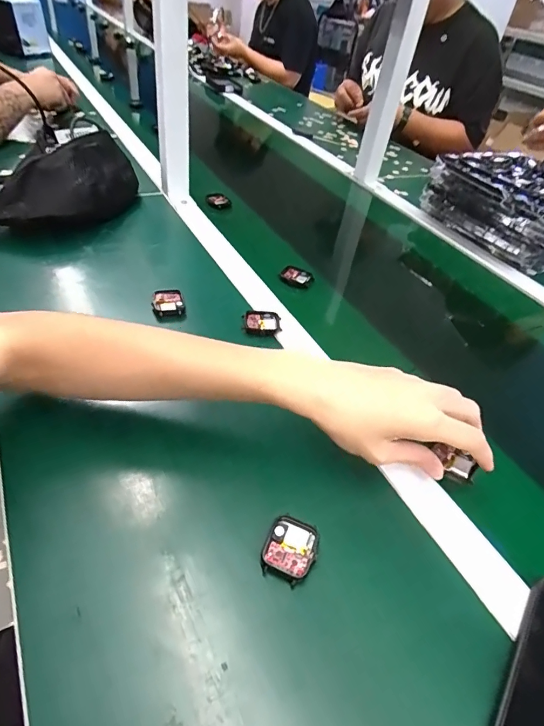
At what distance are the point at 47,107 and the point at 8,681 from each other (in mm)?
1127

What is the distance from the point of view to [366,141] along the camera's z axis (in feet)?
2.866

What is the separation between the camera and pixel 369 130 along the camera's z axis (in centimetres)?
85.8

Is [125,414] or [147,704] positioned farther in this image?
[125,414]

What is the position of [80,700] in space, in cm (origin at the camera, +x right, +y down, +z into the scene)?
(-11.4, 20.1, 25.1)

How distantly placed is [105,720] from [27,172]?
677mm

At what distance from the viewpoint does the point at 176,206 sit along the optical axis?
75.0cm

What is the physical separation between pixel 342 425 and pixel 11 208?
562 millimetres

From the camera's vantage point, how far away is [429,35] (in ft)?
3.728

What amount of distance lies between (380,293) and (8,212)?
60.39 inches

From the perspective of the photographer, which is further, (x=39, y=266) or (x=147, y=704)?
(x=39, y=266)

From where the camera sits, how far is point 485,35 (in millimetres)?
1089

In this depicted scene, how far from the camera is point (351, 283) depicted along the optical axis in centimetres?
185.1

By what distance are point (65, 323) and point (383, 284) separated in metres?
1.676

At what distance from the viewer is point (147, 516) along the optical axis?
0.336 meters

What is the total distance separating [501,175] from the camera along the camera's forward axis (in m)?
0.757

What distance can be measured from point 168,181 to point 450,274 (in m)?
0.569

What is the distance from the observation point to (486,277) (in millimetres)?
781

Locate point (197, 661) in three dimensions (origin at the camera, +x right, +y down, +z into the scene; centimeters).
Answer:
(-4.7, 19.1, 26.9)

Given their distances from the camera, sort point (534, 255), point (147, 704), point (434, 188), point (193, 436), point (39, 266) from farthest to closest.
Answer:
1. point (434, 188)
2. point (534, 255)
3. point (39, 266)
4. point (193, 436)
5. point (147, 704)

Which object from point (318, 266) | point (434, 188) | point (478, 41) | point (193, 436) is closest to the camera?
point (193, 436)

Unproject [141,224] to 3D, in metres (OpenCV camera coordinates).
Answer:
(-0.211, -0.223, 0.682)

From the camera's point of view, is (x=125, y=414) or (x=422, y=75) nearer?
(x=125, y=414)
